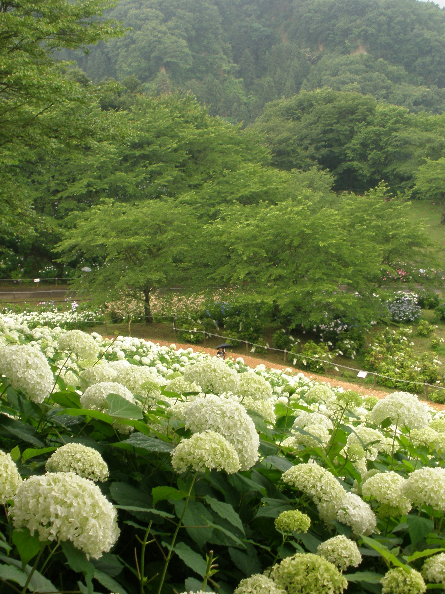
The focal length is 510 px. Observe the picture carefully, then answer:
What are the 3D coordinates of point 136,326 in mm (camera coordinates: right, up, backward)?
(-2875, -996, -16869)

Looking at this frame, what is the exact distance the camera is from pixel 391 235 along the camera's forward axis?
20.3 metres

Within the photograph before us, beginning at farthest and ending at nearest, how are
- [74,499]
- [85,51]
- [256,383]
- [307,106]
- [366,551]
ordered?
1. [307,106]
2. [85,51]
3. [256,383]
4. [366,551]
5. [74,499]

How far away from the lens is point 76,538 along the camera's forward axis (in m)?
1.12

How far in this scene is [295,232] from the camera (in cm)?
1596

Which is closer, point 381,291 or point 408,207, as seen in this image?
point 381,291

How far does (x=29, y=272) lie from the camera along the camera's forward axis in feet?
90.5

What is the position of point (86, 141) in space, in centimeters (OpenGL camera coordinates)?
(-317, 361, -1192)

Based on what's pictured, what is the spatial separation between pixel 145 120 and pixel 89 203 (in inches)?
209

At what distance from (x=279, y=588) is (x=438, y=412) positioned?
7346 mm

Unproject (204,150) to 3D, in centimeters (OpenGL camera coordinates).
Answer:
(-98, 799, -2823)

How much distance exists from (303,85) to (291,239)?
62.4 meters

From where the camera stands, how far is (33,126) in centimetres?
1108

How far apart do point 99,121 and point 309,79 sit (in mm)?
68227

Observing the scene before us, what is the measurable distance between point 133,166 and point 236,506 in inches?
1080

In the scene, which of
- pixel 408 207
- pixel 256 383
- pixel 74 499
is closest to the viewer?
pixel 74 499

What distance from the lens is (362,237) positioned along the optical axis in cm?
1928

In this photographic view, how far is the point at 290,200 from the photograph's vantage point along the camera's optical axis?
62.4 ft

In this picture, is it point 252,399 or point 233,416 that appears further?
point 252,399

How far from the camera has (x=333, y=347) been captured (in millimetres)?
15975

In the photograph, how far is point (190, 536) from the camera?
149cm

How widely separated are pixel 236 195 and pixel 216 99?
174ft
